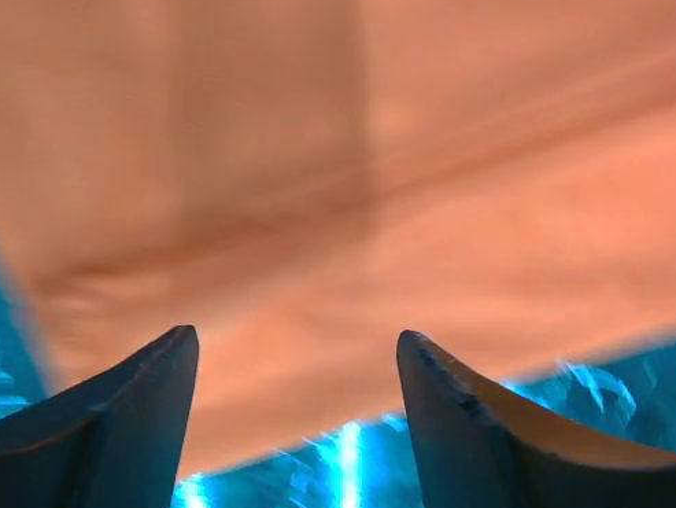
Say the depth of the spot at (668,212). It's about 20.3 centimetres away.
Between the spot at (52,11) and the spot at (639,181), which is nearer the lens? Pretty sure it's the spot at (52,11).
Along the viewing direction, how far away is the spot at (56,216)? I'd estimate 16.8 centimetres.
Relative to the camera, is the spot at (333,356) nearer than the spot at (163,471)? nope
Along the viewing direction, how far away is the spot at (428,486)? Its depth is about 11.0 centimetres.
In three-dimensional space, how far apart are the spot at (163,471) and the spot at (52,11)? Best guess: 12.5 centimetres.
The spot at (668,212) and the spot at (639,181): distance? roughly 1.9 centimetres
